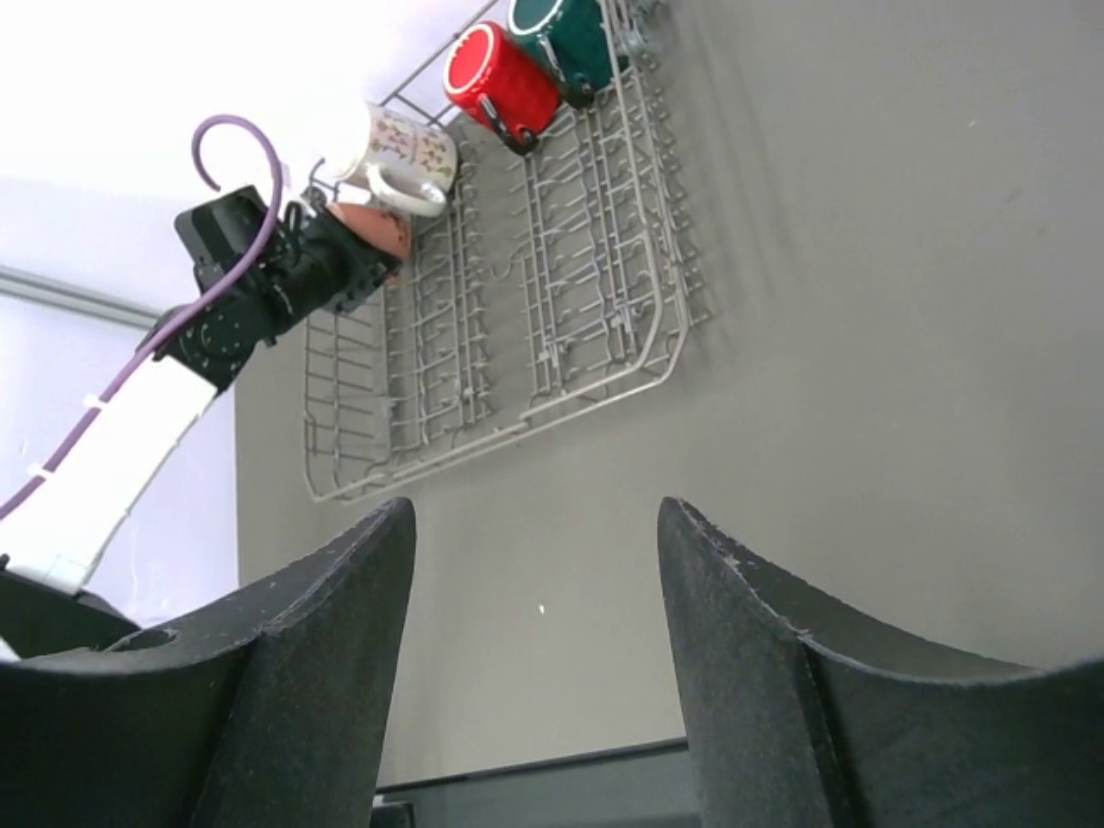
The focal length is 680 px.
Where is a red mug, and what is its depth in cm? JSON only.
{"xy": [492, 78], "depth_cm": 63.0}
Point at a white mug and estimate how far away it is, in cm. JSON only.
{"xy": [385, 154], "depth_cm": 70.1}
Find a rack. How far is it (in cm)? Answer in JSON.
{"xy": [542, 306], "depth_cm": 64.8}
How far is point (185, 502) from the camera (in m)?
1.005
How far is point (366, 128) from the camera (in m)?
0.686
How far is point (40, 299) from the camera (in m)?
0.951
